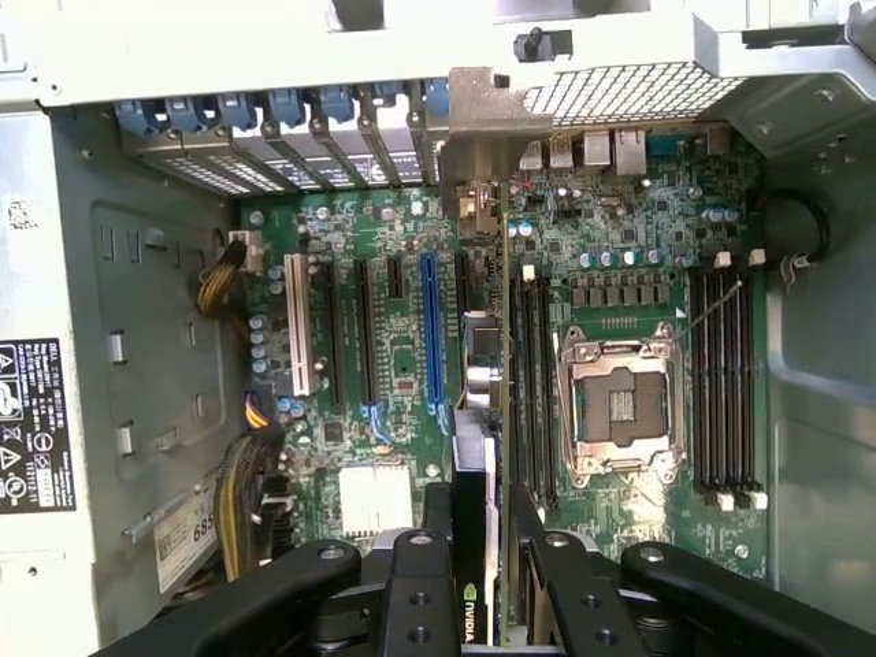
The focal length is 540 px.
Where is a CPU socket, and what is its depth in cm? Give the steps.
Pixel: (622, 386)
Opposite edges: (618, 340), (625, 473)
Size in the image = √((625 - 618)² + (473 - 340)²) = 133 px
True size ≈ 8.3 cm
Depth = focal length × true size / size in the image = 540 × 8.3 / 133 = 33.7 cm
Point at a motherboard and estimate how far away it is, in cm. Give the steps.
Pixel: (634, 322)
Opposite edges: (251, 361), (764, 354)
Size in the image = √((764 - 251)² + (361 - 354)²) = 513 px
True size ≈ 31.8 cm
Depth = focal length × true size / size in the image = 540 × 31.8 / 513 = 33.5 cm
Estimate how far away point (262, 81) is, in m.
0.182
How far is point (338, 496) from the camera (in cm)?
34.6
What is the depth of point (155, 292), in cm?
25.2
